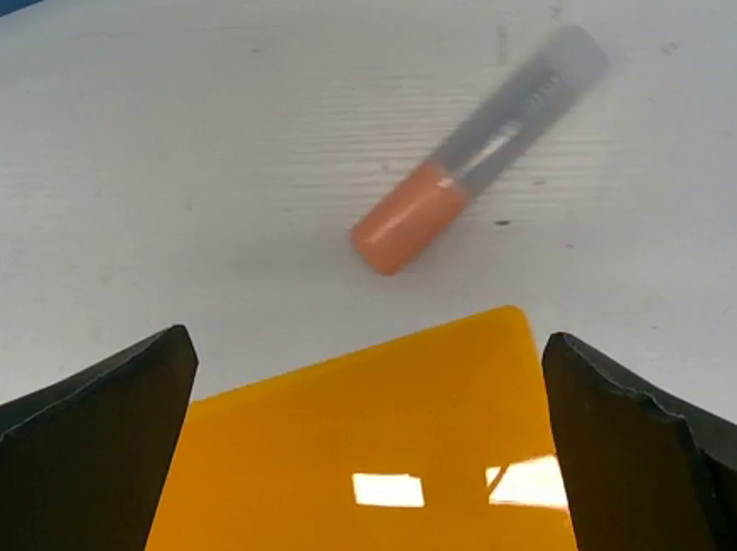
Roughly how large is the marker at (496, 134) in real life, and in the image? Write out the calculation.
Actual size ≈ 12.2 cm
Edge pixels: (366, 261), (594, 39)
Size in the image = sqrt((594 - 366)^2 + (261 - 39)^2) = 318 px
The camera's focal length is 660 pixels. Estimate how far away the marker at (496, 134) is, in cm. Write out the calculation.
Distance = focal length * actual size / size in the image = 660 * 12.2 / 318 = 25.3 cm
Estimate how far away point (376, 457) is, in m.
0.272
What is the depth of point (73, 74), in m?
0.266
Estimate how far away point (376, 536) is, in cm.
27.5
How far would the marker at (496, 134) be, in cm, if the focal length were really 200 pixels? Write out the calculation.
Distance = focal length * actual size / size in the image = 200 * 12.2 / 318 = 7.7 cm
